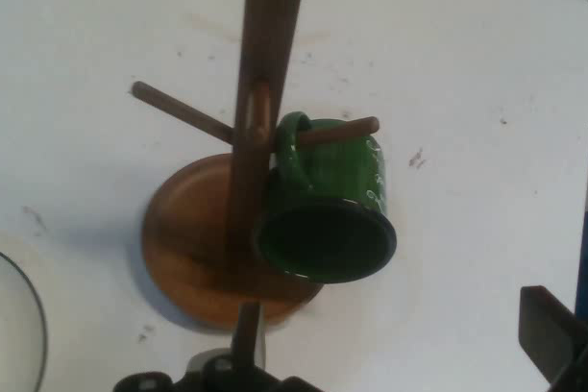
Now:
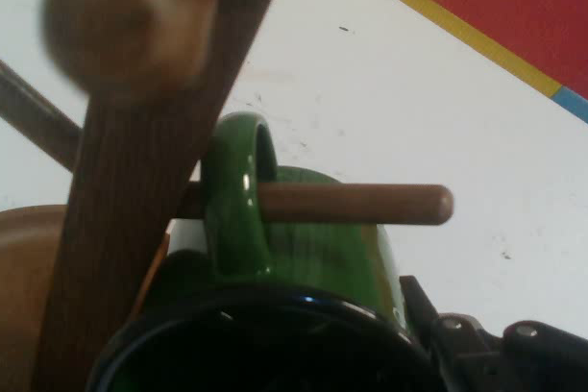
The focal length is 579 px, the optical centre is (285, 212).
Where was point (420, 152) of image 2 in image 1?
[432, 61]
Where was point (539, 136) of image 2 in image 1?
[533, 20]
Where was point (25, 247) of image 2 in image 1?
[202, 182]
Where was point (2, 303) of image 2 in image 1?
[200, 212]
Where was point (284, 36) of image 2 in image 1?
[319, 1]
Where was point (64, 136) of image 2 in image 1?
[225, 132]
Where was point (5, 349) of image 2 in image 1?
[208, 233]
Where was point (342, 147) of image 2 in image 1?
[373, 74]
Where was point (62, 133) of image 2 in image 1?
[224, 131]
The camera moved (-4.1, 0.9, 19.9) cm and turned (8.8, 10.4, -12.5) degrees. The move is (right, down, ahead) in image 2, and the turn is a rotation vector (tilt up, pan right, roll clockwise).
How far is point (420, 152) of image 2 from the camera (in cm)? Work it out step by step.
In image 1: (432, 61)
Lens distortion: small
With the camera's turn undone = (432, 61) rotated by (-8.8, -10.4, 12.5) degrees = (340, 178)
Disparity in x = 340 - 420 = -80 px
Pixels from centre = 340 - 285 = 55 px
Depth = (focal length · move right - pixels from centre · move ahead) / disparity = (579 · (-4.1) - 55 · 19.9) / (-80) = (-2373.9 - 1094.5) / (-80) = -3468.4 / (-80) = 43.4 cm
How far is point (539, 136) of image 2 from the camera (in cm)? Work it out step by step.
In image 1: (533, 20)
Lens distortion: small
With the camera's turn undone = (533, 20) rotated by (-8.8, -10.4, 12.5) degrees = (434, 164)
Disparity in x = 434 - 539 = -105 px
Pixels from centre = 434 - 285 = 149 px
Depth = (focal length · move right - pixels from centre · move ahead) / disparity = (579 · (-4.1) - 149 · 19.9) / (-105) = (-2373.9 - 2965.1) / (-105) = -5339 / (-105) = 50.8 cm
